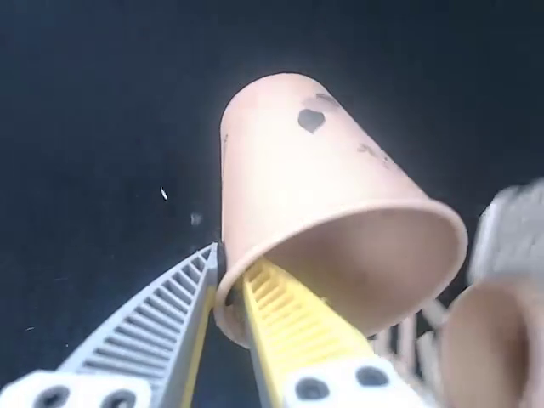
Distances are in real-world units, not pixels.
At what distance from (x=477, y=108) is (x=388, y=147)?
0.240 feet

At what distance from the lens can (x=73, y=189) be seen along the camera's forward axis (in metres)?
0.27

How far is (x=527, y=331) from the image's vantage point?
0.19 m

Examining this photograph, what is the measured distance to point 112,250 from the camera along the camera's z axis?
262mm

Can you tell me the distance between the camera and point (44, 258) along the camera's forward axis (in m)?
0.26

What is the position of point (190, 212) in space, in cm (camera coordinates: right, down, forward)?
(-5.0, 0.9, 26.8)

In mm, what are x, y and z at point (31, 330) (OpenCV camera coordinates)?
(-148, 84, 248)

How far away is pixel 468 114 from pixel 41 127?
31.3 centimetres

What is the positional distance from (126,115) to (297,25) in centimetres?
14.9

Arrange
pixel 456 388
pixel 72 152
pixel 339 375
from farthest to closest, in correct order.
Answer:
pixel 72 152
pixel 456 388
pixel 339 375

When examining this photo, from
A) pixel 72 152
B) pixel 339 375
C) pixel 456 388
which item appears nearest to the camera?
pixel 339 375

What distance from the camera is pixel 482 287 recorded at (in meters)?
0.22

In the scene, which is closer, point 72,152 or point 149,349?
point 149,349

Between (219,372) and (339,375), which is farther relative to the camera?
(219,372)

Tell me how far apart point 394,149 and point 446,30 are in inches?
4.24

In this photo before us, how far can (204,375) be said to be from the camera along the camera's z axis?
0.793 ft

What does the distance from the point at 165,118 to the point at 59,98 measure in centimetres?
8.2

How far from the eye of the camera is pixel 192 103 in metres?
0.29

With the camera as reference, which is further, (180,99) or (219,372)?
(180,99)

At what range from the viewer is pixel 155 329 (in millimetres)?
91

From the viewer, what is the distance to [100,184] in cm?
27.4

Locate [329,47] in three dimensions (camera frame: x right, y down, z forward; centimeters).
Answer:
(5.1, -11.7, 29.8)

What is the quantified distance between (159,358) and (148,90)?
0.809 ft
